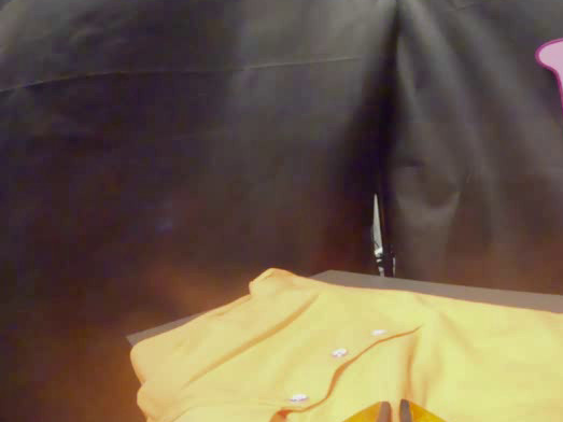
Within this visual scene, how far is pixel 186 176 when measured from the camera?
50.3 centimetres

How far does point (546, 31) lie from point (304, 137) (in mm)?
417

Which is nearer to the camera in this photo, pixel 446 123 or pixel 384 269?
pixel 446 123

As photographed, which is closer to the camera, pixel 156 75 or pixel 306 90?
pixel 156 75

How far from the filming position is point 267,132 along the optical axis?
52.7cm

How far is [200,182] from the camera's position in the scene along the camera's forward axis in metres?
0.509

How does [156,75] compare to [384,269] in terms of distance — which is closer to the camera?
[156,75]

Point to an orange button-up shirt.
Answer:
[462, 370]

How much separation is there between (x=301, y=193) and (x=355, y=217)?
110 mm

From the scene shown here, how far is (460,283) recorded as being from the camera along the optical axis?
53.2 cm

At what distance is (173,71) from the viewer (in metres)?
0.488

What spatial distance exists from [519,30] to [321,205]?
1.489ft

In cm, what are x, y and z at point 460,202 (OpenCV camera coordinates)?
(28.5, -2.1, 51.9)

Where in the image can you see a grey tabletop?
[493, 293]

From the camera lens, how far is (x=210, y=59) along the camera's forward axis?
50.4cm

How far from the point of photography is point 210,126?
1.672 feet

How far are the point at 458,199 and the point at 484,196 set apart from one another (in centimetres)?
4.5

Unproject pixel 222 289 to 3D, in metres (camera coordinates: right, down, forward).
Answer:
(-0.094, 0.129, 0.522)

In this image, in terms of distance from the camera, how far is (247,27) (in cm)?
51.4
